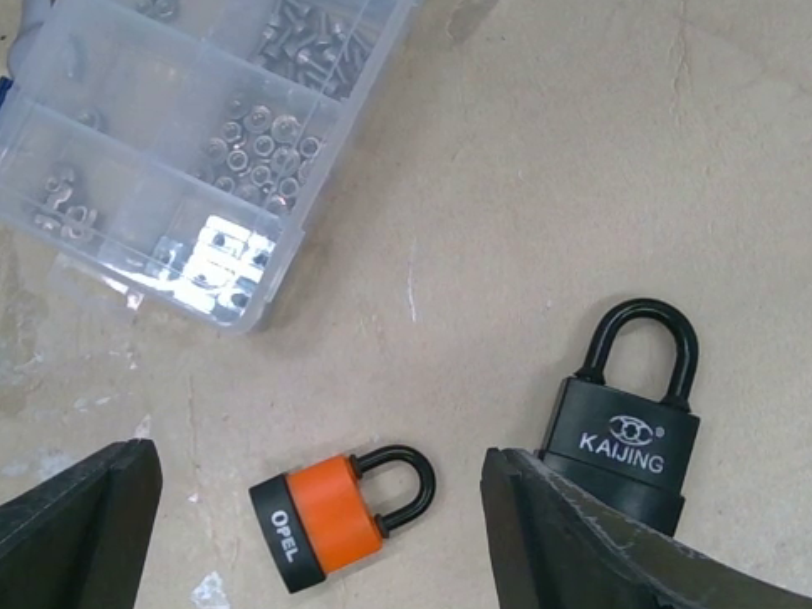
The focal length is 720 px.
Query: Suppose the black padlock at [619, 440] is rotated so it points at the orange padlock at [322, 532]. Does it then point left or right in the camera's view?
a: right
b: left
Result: b
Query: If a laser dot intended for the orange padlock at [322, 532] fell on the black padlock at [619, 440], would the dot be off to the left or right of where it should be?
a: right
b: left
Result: a
